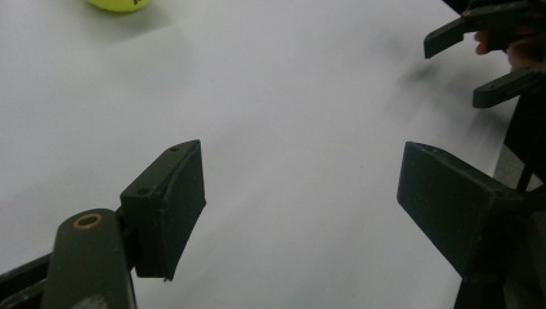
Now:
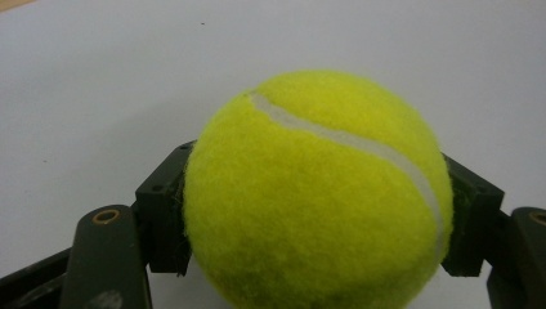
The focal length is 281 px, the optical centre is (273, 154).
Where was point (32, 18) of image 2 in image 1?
out of view
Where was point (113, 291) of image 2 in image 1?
on the gripper
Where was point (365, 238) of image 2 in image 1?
out of view
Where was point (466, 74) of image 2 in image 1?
out of view
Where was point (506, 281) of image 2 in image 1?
on the gripper
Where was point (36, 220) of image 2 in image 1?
out of view
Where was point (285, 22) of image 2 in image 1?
out of view
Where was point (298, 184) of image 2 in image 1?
out of view
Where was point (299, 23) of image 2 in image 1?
out of view
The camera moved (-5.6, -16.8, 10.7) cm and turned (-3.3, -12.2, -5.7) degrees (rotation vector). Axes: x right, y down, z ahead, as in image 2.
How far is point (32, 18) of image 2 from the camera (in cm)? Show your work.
Same point in image 1: out of view, so can't triangulate
Depth by eye: about 13.9 cm
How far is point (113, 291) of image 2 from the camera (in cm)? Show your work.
Same point in image 1: it moves with the camera, so can't triangulate
Depth by eye: about 4.6 cm
